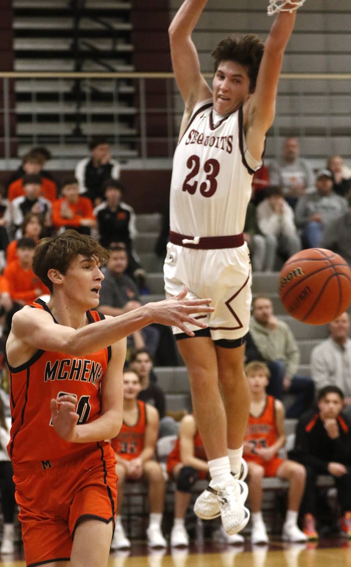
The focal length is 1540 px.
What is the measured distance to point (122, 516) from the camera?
14915mm

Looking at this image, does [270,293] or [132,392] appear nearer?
[132,392]

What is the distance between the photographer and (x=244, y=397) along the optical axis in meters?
8.57

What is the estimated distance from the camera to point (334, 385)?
15.5 meters

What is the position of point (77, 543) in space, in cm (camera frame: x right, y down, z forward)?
(-43, 113, 672)

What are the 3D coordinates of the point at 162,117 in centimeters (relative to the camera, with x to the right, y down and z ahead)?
(-20, -261, 2418)

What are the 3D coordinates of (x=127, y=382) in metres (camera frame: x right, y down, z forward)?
(-0.44, 0.90, 14.07)

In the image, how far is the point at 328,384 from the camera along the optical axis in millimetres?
16085

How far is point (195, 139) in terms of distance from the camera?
27.1ft

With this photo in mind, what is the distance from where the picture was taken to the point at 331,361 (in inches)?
640

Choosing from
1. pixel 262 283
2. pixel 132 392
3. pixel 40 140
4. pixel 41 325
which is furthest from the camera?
pixel 40 140

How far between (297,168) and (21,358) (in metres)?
14.7

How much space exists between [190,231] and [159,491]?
600 centimetres

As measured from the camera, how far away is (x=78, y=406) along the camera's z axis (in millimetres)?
7158

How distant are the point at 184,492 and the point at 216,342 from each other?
5.74 meters

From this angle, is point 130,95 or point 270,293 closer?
point 270,293

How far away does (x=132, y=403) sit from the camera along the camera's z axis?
1438 cm

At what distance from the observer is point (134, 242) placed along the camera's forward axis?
793 inches

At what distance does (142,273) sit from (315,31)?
924cm

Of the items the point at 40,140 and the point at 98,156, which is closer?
the point at 98,156

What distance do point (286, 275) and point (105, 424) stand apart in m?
1.69

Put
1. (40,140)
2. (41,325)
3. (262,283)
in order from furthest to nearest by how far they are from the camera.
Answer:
1. (40,140)
2. (262,283)
3. (41,325)

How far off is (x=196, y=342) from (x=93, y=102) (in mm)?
16255
